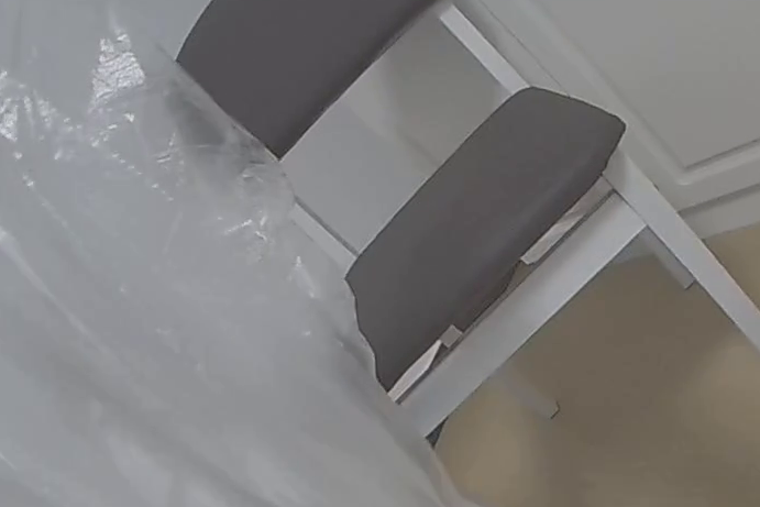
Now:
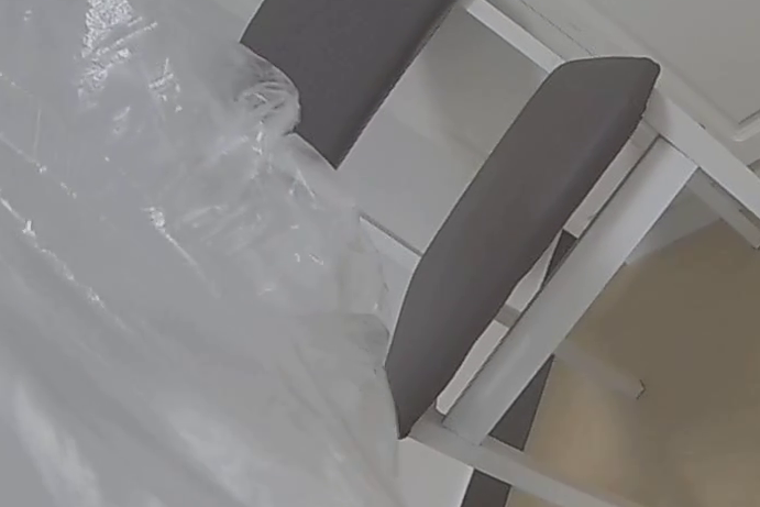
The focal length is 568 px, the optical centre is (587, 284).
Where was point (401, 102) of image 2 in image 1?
[358, 96]
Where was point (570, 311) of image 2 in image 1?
[506, 344]
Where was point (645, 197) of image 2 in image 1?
[593, 246]
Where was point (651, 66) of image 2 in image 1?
[618, 122]
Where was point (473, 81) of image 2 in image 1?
[432, 81]
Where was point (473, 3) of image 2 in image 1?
[447, 12]
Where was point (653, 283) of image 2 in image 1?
[579, 306]
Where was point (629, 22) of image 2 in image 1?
[598, 58]
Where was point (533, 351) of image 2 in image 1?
[465, 378]
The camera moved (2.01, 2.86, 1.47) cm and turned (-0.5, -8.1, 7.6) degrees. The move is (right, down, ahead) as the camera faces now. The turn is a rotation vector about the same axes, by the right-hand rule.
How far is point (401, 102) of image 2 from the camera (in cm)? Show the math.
Same point in image 1: (358, 96)
Lens distortion: too large to triangulate
Depth: about 98.4 cm
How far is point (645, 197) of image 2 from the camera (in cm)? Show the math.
Same point in image 1: (593, 246)
Lens distortion: small
With the camera's turn undone = (593, 246) rotated by (0.5, 8.1, -7.6) degrees = (668, 235)
Disparity in y = 235 - 197 = 38 px
Pixels from centre = 235 - 284 = -49 px
Depth = (focal length * move down - pixels from centre * move ahead) / disparity = (568 * 2.86 - (-49) * 1.47) / 38 = (1624.48 - (-72.03)) / 38 = 1696.51 / 38 = 44.6 cm
